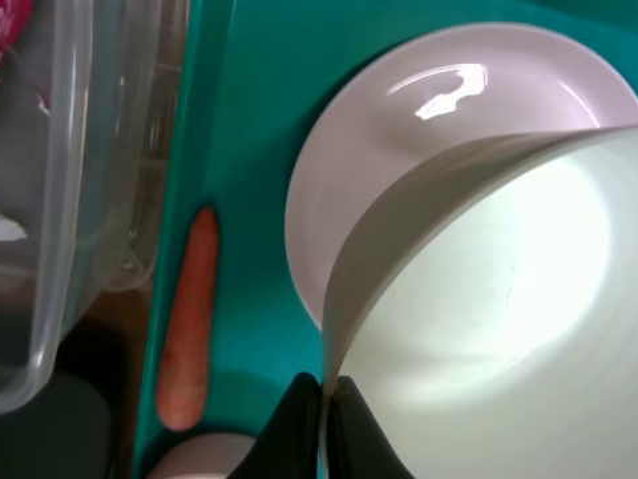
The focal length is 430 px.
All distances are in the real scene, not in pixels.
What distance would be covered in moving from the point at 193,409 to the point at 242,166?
0.453ft

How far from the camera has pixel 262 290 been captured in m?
0.247

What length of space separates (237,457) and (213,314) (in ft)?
0.276

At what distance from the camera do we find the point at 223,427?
27.7cm

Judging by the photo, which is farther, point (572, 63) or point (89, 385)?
point (89, 385)

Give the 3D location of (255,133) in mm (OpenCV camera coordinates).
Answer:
(-32, -53, 219)

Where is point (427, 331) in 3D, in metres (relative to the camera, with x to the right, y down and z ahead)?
(0.034, 0.029, 0.135)

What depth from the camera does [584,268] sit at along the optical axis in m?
0.132

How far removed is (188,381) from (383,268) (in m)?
0.194

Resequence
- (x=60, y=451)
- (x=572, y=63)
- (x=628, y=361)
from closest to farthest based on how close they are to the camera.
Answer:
(x=628, y=361)
(x=572, y=63)
(x=60, y=451)

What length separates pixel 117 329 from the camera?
255 mm

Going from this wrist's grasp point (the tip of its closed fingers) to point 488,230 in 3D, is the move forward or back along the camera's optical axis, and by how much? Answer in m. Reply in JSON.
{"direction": "forward", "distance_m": 0.027}

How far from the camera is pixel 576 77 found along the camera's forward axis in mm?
199

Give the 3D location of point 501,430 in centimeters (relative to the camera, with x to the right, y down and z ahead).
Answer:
(6.0, 6.2, 13.9)

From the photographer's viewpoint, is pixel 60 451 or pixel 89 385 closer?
pixel 89 385

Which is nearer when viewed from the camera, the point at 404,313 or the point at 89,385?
the point at 404,313

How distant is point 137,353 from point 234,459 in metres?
0.085

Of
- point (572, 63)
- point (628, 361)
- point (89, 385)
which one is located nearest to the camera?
point (628, 361)

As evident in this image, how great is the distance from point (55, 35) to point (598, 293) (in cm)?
24.7

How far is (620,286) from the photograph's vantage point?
13.0 cm

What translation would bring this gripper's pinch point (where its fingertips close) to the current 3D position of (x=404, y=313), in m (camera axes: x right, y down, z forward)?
(0.026, -0.012, 0.035)

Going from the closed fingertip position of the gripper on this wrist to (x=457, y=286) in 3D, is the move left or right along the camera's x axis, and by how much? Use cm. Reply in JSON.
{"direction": "right", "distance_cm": 4.2}

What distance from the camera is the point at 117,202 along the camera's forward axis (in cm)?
22.5

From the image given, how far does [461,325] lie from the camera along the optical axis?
0.136m

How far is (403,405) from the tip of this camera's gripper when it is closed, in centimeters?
5.5

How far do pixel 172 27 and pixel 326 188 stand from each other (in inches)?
4.10

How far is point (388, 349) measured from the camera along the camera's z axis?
13.3 cm
